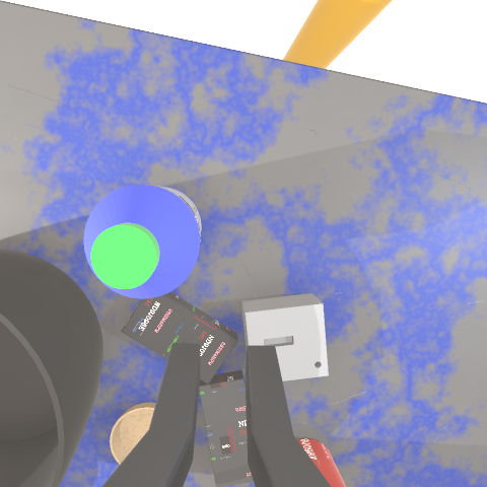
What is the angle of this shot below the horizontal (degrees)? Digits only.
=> 81
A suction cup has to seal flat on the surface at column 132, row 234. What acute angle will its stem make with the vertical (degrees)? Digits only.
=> 0
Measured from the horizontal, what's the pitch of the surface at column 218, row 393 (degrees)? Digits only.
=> 0
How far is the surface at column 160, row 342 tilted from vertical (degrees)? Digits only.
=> 90
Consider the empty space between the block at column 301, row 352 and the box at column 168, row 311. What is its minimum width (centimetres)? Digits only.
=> 0.7
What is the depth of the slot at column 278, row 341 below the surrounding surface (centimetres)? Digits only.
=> 0.6
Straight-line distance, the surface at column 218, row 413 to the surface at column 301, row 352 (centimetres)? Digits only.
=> 9.7
